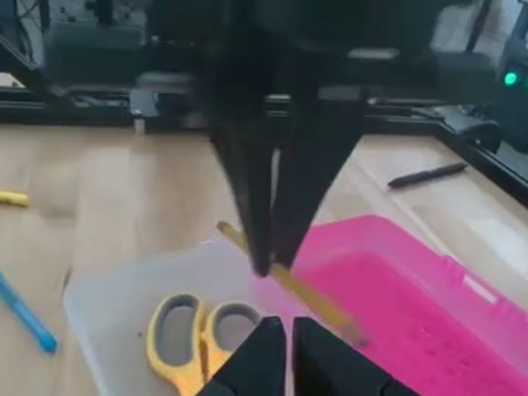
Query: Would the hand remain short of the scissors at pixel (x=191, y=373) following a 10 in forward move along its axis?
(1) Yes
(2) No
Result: (2)
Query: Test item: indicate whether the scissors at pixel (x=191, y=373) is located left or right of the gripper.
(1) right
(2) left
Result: (2)
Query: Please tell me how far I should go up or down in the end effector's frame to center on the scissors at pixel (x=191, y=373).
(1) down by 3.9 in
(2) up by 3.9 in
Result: (1)
